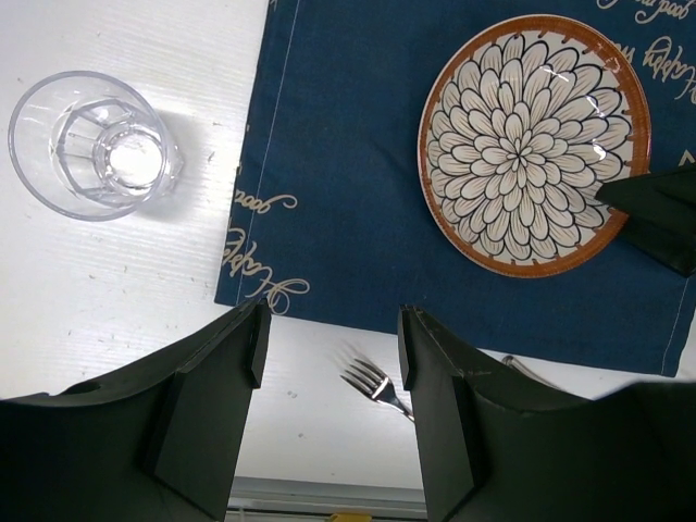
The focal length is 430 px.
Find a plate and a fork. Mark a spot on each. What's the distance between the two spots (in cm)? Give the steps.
Plate: at (535, 120), depth ~ 36.9 cm
Fork: at (363, 375), depth ~ 38.9 cm
Gap across the image ~ 27.1 cm
Depth gap = 38.9 - 36.9 = 2.0 cm
Straight-line distance = sqrt(gap across the image**2 + depth gap**2) = sqrt(27.1**2 + 2.0**2) = 27.2 cm
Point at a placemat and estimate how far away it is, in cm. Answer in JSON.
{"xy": [334, 234], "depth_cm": 36.1}
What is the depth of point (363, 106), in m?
0.349
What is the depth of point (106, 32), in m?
0.313
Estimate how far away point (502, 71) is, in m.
0.353
